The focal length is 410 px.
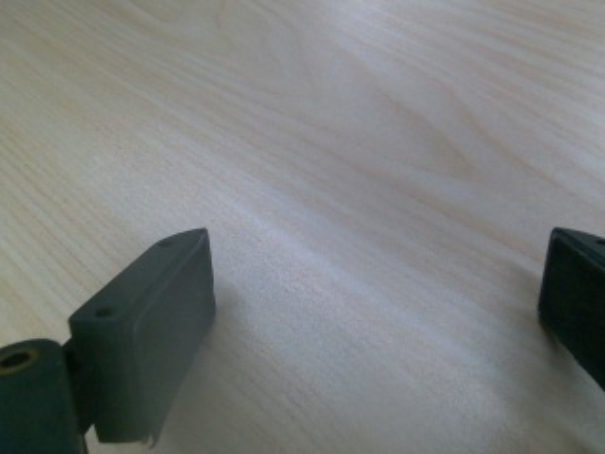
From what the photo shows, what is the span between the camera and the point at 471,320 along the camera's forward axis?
97 millimetres

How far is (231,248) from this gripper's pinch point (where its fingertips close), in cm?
3.8

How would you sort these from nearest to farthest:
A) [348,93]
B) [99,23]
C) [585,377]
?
[585,377] < [348,93] < [99,23]

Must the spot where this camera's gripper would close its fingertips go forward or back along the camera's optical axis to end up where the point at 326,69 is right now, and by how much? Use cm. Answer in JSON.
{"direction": "forward", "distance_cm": 3.0}

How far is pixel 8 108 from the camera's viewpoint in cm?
14.6

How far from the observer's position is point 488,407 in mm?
87

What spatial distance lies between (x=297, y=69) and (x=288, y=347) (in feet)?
0.309

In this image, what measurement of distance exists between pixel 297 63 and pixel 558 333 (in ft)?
0.378

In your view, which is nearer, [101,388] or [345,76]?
[101,388]

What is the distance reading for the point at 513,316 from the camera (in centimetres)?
9.6

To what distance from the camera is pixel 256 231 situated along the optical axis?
11.4 cm

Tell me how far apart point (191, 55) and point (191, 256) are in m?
0.097

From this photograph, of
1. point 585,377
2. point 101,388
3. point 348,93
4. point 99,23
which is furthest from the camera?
point 99,23

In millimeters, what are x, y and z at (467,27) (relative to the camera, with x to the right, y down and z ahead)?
(61, -74, 146)

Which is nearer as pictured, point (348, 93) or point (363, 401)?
point (363, 401)

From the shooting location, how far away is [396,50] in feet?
0.469

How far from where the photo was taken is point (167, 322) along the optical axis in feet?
0.236

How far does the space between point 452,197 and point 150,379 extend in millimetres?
87

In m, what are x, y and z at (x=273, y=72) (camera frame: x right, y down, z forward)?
(-0.010, -0.053, 0.143)

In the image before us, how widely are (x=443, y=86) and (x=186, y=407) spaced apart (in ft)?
0.395

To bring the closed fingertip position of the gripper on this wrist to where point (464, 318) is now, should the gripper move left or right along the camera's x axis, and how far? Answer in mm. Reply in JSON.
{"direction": "right", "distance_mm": 20}

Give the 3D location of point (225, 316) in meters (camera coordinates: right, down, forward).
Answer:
(-0.019, 0.022, 0.104)

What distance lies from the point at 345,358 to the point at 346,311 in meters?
0.011

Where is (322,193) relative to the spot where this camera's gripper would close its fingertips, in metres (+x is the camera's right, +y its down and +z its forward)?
(-0.013, -0.016, 0.007)

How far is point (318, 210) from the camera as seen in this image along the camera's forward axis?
0.378ft

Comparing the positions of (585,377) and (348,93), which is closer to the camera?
(585,377)

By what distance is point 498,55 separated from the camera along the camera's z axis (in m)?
0.138
